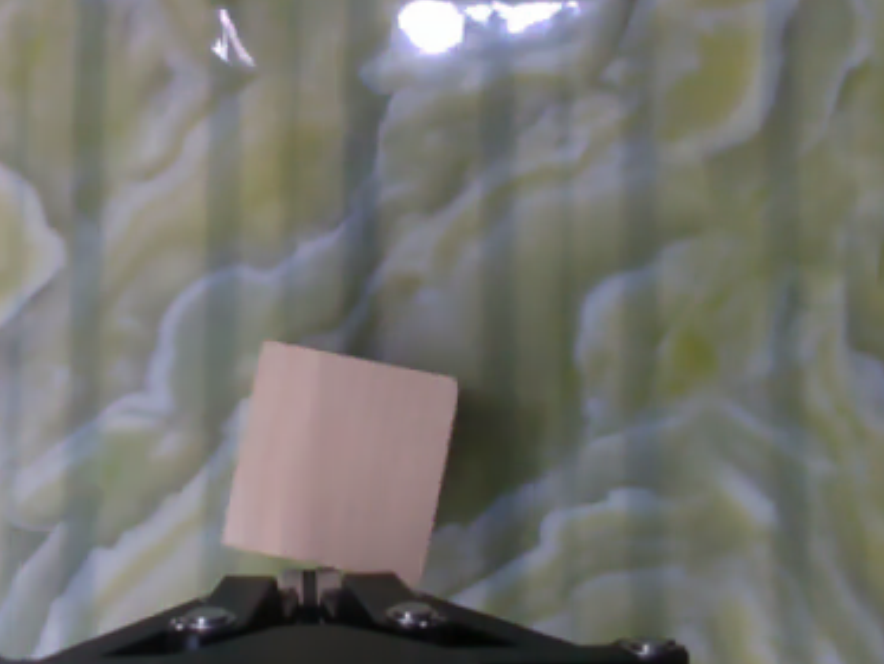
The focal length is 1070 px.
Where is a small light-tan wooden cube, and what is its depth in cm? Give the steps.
Location: (349, 420)
Endpoints: (244, 441), (438, 482)
Apparent size = √((438 − 244)² + (482 − 441)²) = 198 px
Real size ≈ 4.7 cm
Distance from the camera = focal length × real size / apparent size = 1070 × 4.7 / 198 = 25.4 cm
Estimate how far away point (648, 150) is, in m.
0.31
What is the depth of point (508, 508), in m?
0.30
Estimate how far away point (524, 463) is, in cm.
30.2
